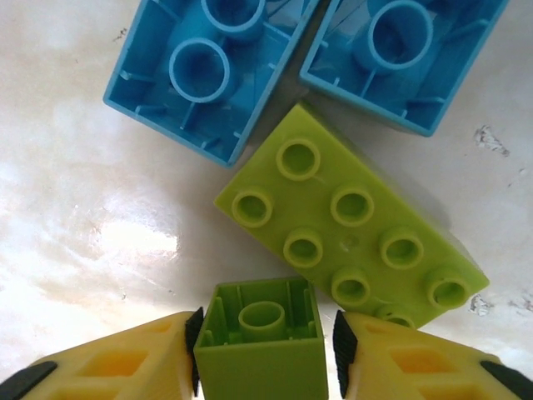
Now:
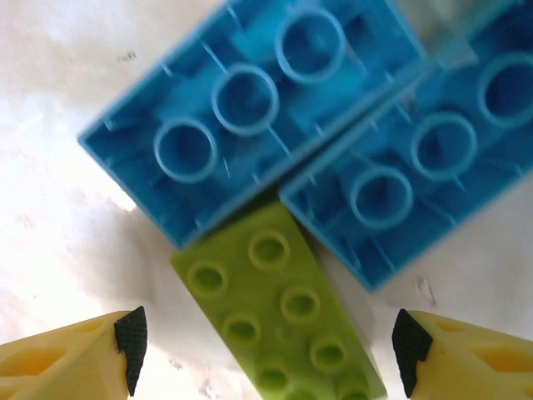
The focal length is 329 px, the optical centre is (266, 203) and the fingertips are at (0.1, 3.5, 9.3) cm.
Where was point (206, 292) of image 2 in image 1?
[256, 222]
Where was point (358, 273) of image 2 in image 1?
[407, 121]
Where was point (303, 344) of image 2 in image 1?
[371, 248]
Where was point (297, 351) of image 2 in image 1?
[368, 254]
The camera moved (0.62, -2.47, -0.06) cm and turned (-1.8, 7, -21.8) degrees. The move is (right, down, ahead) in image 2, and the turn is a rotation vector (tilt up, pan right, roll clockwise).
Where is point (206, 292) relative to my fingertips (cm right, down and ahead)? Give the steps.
In image 1: (256, 222)
Lens distortion: small
Corrected for the turn = (256, 222) rotated by (1.8, -7, 21.8) degrees = (212, 199)
Parallax in y = 199 - 292 = -93 px
Pixels from centre = 199 - 203 = -4 px
Depth = (focal length × move down - pixels from centre × move ahead) / parallax = (329 × (-2.47) - (-4) × (-0.06)) / (-93) = (-812.63 - 0.24) / (-93) = -812.87 / (-93) = 8.7 cm
Right of the camera = (x - centre x) × depth / focal length = (206 - 266) × 8.7 / 329 = -1.6 cm
Down from the camera = (y - centre y) × depth / focal length = (292 - 203) × 8.7 / 329 = 2.4 cm
From the fingertips = (right, down, depth) - fingertips = (-1.6, 2.4, 8.7) - (0.1, 3.5, 9.3) = (-1.7, -1.1, -0.6) cm
Would closing now pinch that exact spot? maybe
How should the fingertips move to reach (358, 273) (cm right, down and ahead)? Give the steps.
In image 1: (407, 121)
Lens distortion: small
Corrected for the turn = (407, 121) rotated by (1.8, -7, 21.8) degrees = (384, 163)
Parallax in y = 163 - 273 = -110 px
Pixels from centre = 163 - 203 = -40 px
Depth = (focal length × move down - pixels from centre × move ahead) / parallax = (329 × (-2.47) - (-40) × (-0.06)) / (-110) = (-812.63 - 2.4) / (-110) = -815.03 / (-110) = 7.4 cm
Right of the camera = (x - centre x) × depth / focal length = (358 - 266) × 7.4 / 329 = 2.1 cm
Down from the camera = (y - centre y) × depth / focal length = (273 - 203) × 7.4 / 329 = 1.6 cm
From the fingertips = (right, down, depth) - fingertips = (2.1, 1.6, 7.4) - (0.1, 3.5, 9.3) = (2.0, -1.9, -1.9) cm
Would closing now pinch that exact spot? no
